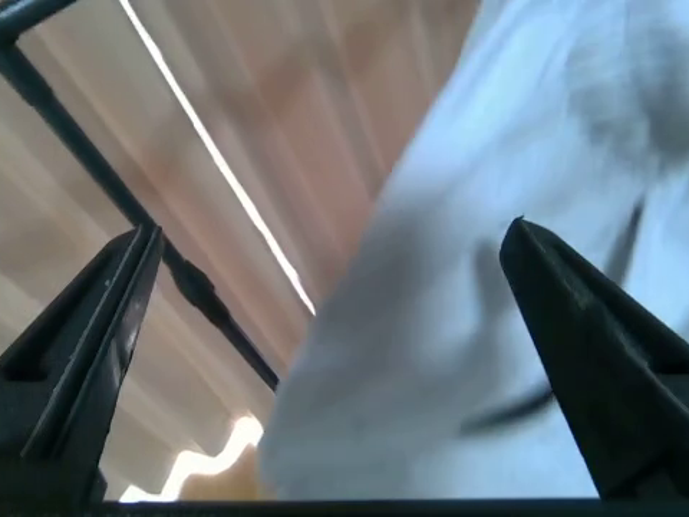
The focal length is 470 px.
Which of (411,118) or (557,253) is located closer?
(557,253)

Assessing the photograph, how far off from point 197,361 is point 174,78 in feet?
2.117

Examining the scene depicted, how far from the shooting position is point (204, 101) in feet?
2.220

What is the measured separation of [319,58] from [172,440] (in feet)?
3.165

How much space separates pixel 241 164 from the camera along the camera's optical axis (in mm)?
765

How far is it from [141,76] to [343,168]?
0.377 m

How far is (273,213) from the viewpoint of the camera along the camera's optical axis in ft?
2.793

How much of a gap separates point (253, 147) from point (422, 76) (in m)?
0.321

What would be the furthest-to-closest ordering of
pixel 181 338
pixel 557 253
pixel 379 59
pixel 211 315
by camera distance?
pixel 181 338 → pixel 379 59 → pixel 211 315 → pixel 557 253

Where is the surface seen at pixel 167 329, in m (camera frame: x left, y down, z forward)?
(0.372, 0.148, 0.945)

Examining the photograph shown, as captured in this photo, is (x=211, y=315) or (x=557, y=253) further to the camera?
(x=211, y=315)

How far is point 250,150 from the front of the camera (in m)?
0.759

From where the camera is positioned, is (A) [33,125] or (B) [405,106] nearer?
(A) [33,125]

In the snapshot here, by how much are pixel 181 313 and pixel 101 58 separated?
0.492m

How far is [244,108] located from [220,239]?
0.252 metres

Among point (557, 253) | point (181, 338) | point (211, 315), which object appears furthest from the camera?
point (181, 338)

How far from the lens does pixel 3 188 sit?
0.638 m

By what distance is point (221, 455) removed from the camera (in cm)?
124.4

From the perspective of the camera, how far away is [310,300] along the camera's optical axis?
1.036 meters

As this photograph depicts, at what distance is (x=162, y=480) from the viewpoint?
1.213 m

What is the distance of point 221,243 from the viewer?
858mm

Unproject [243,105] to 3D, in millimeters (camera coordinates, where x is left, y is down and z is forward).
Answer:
(158, -237, 711)

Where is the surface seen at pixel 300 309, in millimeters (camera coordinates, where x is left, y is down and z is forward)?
(102, 112, 1042)
